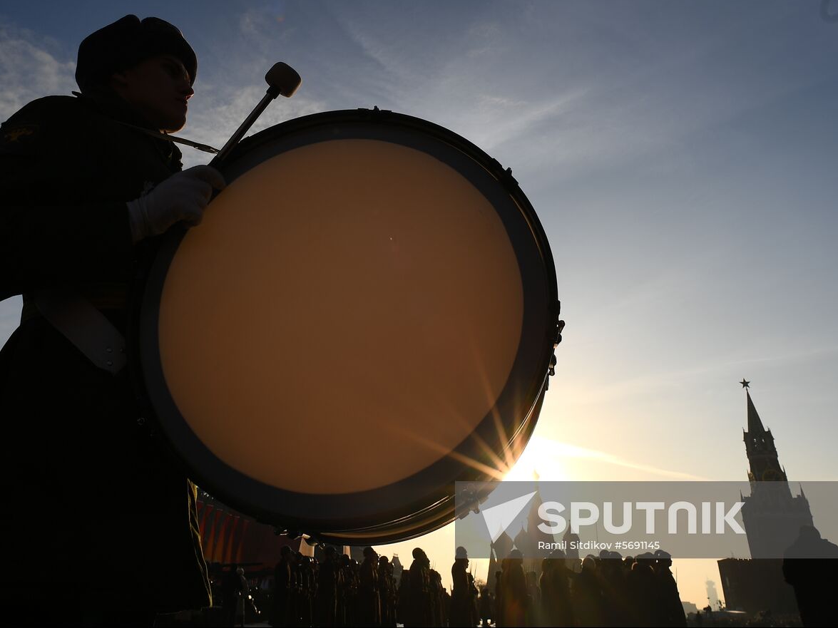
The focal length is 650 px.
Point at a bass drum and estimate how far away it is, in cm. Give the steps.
Location: (351, 328)
Edge pixels: (249, 513), (456, 136)
Apparent size = √((456 − 249)² + (513 − 136)²) = 430 px
Real size ≈ 67.9 cm
Distance = focal length × real size / apparent size = 650 × 67.9 / 430 = 102.6 cm
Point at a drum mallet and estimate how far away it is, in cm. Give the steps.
Location: (274, 88)
Edge pixels: (212, 166), (292, 68)
Apparent size = √((292 − 212)² + (166 − 68)²) = 127 px
Real size ≈ 24.2 cm
Distance = focal length × real size / apparent size = 650 × 24.2 / 127 = 123.9 cm
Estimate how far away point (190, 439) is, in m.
0.967
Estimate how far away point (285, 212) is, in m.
1.087
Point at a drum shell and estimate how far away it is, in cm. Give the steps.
Location: (426, 485)
Edge pixels: (319, 535), (436, 125)
Apparent size = √((436 − 319)² + (535 − 125)²) = 426 px
Real size ≈ 64.2 cm
Distance = focal length × real size / apparent size = 650 × 64.2 / 426 = 98.0 cm
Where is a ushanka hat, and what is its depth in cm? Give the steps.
Location: (130, 49)
Edge pixels: (76, 59), (186, 39)
Apparent size = √((186 − 76)² + (59 − 39)²) = 112 px
Real size ≈ 24.6 cm
Distance = focal length × real size / apparent size = 650 × 24.6 / 112 = 142.8 cm
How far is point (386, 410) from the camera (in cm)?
99.6
